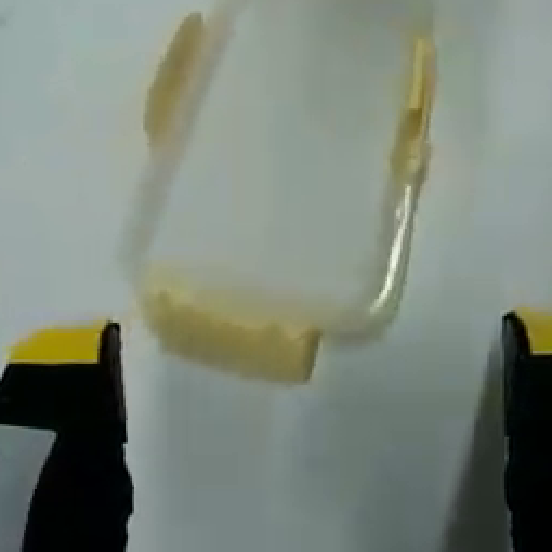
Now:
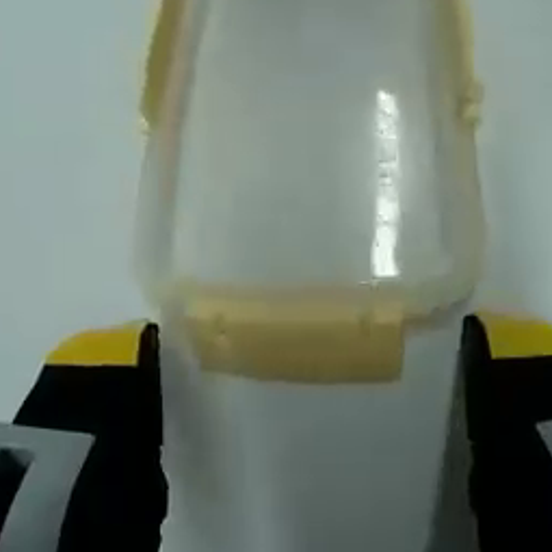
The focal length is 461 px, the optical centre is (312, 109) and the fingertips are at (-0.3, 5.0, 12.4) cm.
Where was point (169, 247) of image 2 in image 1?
[147, 249]
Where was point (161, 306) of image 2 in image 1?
[138, 298]
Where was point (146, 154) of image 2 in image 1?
[146, 165]
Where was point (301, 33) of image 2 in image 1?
[304, 76]
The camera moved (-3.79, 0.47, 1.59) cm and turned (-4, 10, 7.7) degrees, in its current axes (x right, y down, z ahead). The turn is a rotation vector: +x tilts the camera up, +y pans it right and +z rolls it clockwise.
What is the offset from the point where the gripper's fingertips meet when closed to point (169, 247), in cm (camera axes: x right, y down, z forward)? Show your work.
Match in image 1: (147, 249)
Lens distortion: noticeable, but triangulation still works here
With the camera's turn undone = (147, 249) rotated by (4, -10, -7.7) degrees = (74, 251)
Shift in x = 74 - 169 = -95 px
Pixels from centre = 74 - 312 = -238 px
Depth = (focal length × move right - pixels from centre × move ahead) / shift = (461 × (-3.79) - (-238) × 1.59) / (-95) = (-1747.19 - (-378.42)) / (-95) = -1368.77 / (-95) = 14.4 cm
Right of the camera ≈ -4.8 cm
Down from the camera ≈ 4.6 cm
Offset = (right, down, depth) - fingertips = (-4.8, 4.6, 14.4) - (-0.3, 5.0, 12.4) = (-4.5, -0.4, 2.0) cm
If I closed now, would that point be between the fingertips? no
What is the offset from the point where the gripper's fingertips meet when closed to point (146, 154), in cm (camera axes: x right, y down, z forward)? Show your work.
Match in image 1: (146, 165)
Lens distortion: small
With the camera's turn undone = (146, 165) rotated by (4, -10, -7.7) degrees = (58, 165)
Shift in x = 58 - 146 = -88 px
Pixels from centre = 58 - 312 = -254 px
Depth = (focal length × move right - pixels from centre × move ahead) / shift = (461 × (-3.79) - (-254) × 1.59) / (-88) = (-1747.19 - (-403.86)) / (-88) = -1343.33 / (-88) = 15.3 cm
Right of the camera ≈ -5.8 cm
Down from the camera ≈ 1.6 cm
Offset = (right, down, depth) - fingertips = (-5.8, 1.6, 15.3) - (-0.3, 5.0, 12.4) = (-5.5, -3.4, 2.9) cm
If I closed now, would that point be between the fingertips? no
